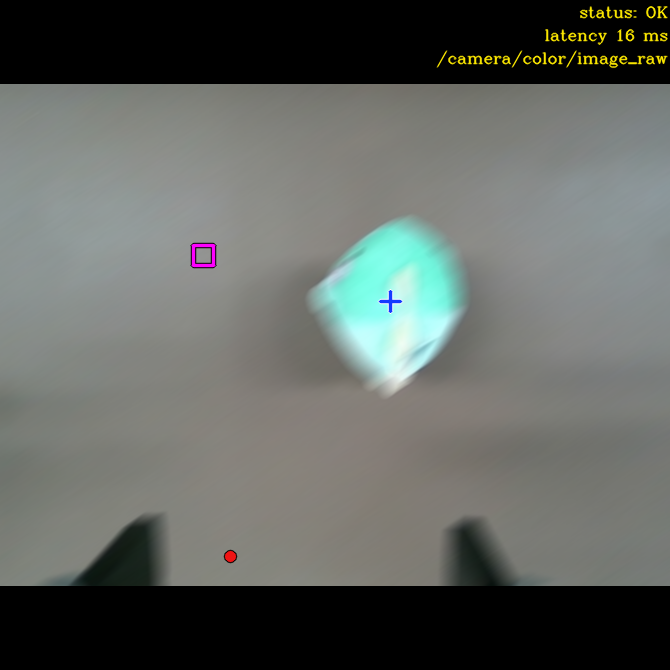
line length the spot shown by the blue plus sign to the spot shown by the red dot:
40.1 centimeters
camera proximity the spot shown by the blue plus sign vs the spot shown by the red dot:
the spot shown by the blue plus sign
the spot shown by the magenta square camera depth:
55.0 centimeters
